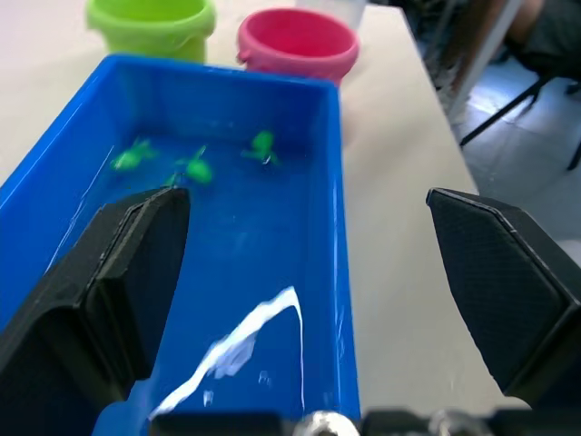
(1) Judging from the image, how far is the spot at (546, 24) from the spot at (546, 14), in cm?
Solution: approx. 2.9 centimetres
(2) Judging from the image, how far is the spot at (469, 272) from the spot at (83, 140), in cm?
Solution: approx. 25.8 centimetres
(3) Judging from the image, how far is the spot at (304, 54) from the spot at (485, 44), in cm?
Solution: approx. 100.0 centimetres
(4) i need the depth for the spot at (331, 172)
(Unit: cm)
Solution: approx. 22.8 centimetres
